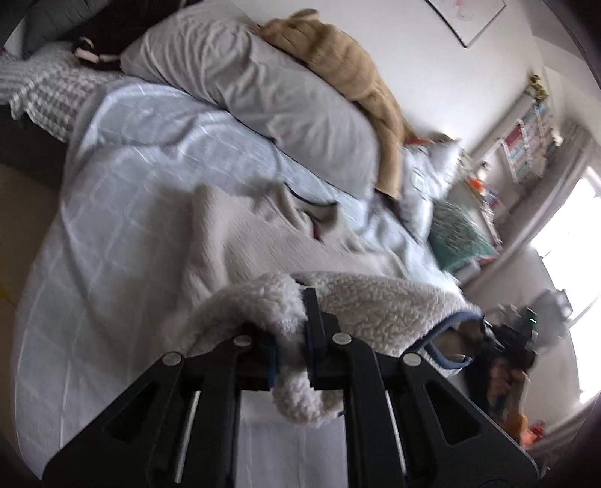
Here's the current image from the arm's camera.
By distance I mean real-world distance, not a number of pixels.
[request] Please determine how far apart the spot at (385, 202) and the spot at (378, 240) are. Tell me briefly.
[reply] Roughly 8.0 inches.
[request] Need to know the nearer one: the spot at (385, 202) or the spot at (202, 67). Answer in a sentence.
[reply] The nearer one is the spot at (202, 67).
[request] camera to the spot at (378, 240) distance pls
Answer in a sentence.
[reply] That's 25.5 inches.
[request] The spot at (196, 271) is how far from the camera? Tell me briefly.
[reply] Around 10.2 inches.
[request] I want to know how far the spot at (173, 175) is from the camera. Answer in a sentence.
[reply] The camera is 13.6 inches from the spot at (173, 175).
[request] distance between the spot at (288, 360) and the spot at (173, 175)? Tell me briefly.
[reply] Looks like 14.4 inches.
[request] How much more distant than the spot at (288, 360) is the spot at (448, 220)? Answer in a sentence.
[reply] That's about 31.4 inches.
